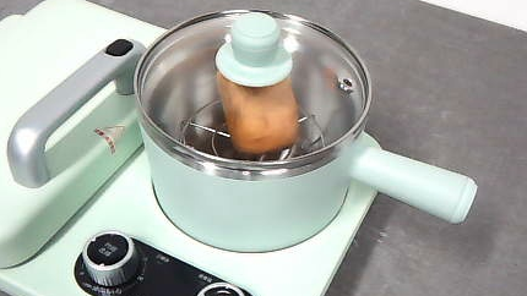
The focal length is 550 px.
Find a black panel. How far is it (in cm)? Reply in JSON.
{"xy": [168, 292], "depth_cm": 36.7}
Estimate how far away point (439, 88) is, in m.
0.603
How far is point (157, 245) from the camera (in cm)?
39.2
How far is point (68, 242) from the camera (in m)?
0.387
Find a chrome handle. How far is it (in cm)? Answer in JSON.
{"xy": [52, 127], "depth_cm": 36.2}
